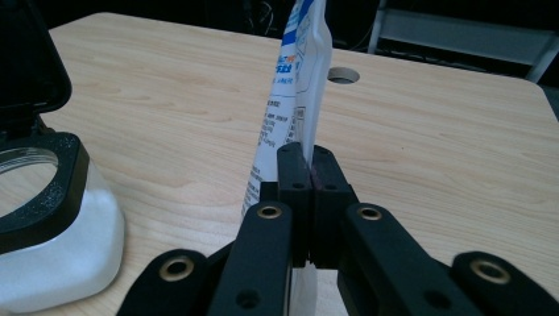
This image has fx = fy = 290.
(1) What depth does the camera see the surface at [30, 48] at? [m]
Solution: 0.159 m
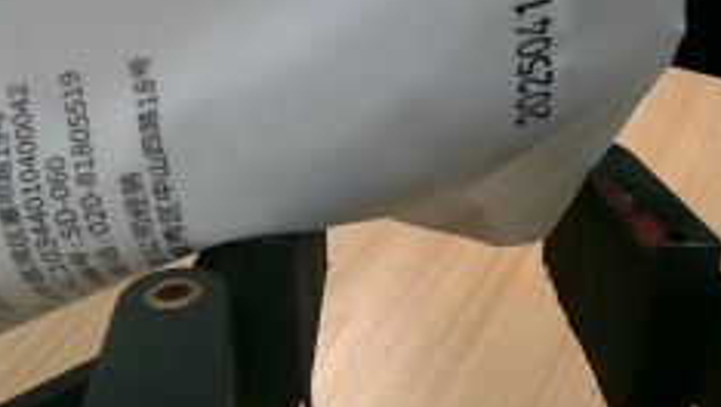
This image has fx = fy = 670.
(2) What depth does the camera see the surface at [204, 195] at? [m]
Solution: 0.074 m
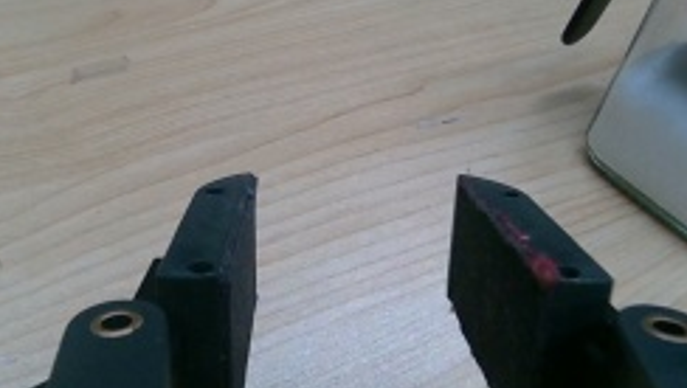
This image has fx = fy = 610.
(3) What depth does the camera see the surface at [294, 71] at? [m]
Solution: 0.238 m
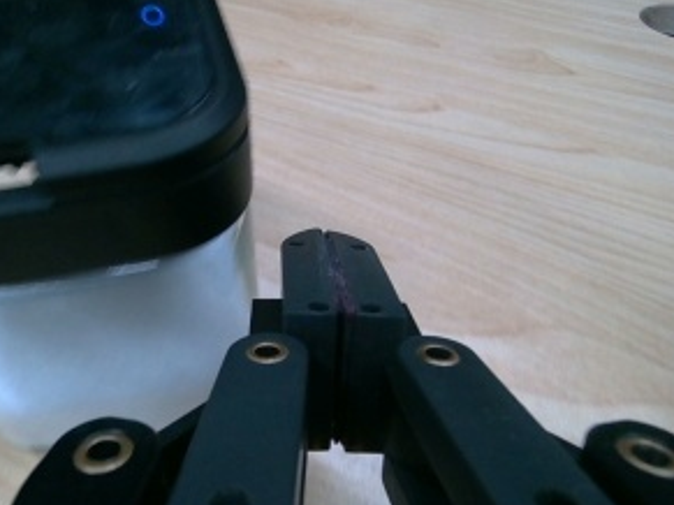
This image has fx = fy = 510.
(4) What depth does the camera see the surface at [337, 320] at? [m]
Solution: 0.080 m
